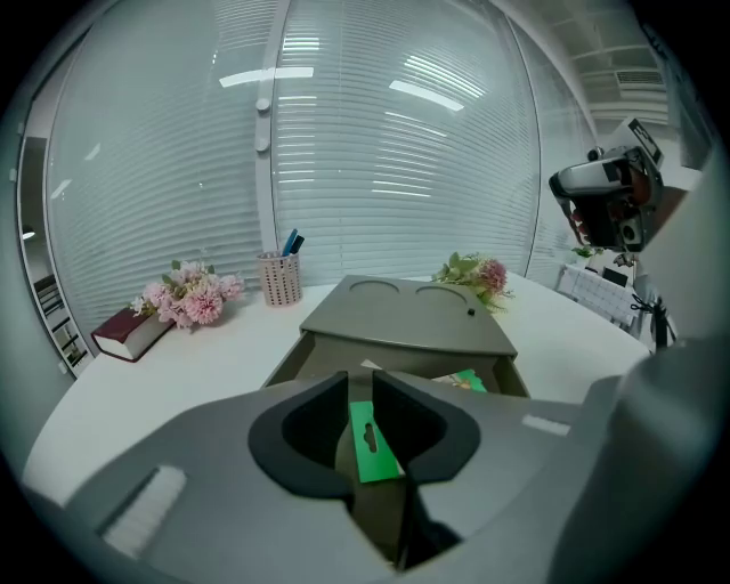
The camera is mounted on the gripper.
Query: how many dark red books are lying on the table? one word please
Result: one
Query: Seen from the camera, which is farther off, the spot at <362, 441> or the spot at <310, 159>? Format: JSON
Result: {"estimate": "spot at <310, 159>"}
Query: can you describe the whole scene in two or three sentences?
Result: a wrist camera looks over a white table in front of glass panels with closed white blinds. there's a dark red book, pink flowers, a mesh holder with pens and a grey open container with green items inside. another device hangs in view on the right, and the gripper's dark jaws are in front.
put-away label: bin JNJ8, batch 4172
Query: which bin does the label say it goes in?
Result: bin JNJ8
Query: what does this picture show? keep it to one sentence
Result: a gripper reaches toward a grey container holding a green packaged item, on a white table with flowers, a book and a pen holder.
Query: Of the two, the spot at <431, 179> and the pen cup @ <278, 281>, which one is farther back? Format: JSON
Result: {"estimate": "spot at <431, 179>"}
